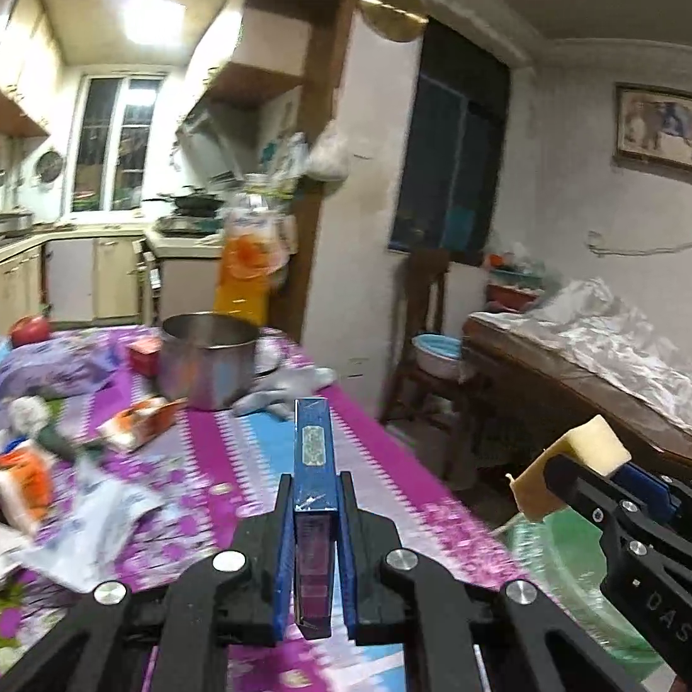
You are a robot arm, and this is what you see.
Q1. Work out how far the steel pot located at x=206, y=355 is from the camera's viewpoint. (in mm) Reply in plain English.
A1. The depth is 435 mm.

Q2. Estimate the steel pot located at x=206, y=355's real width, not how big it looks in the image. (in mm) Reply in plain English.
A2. About 121 mm, judging by the image.

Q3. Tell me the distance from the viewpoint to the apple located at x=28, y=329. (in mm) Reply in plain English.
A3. Around 467 mm.

